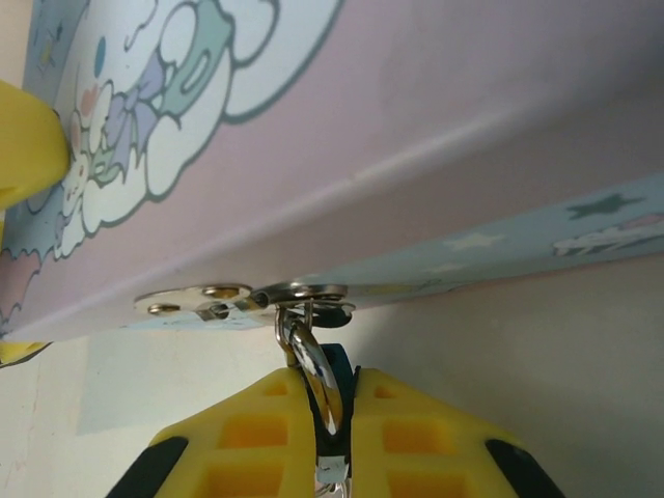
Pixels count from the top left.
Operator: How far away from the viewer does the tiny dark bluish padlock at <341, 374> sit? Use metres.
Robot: 0.084 m.
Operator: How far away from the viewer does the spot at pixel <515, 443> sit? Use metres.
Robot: 0.063 m.
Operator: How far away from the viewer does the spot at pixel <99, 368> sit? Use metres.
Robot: 0.248 m.
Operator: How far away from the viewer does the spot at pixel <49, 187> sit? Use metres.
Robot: 0.084 m.
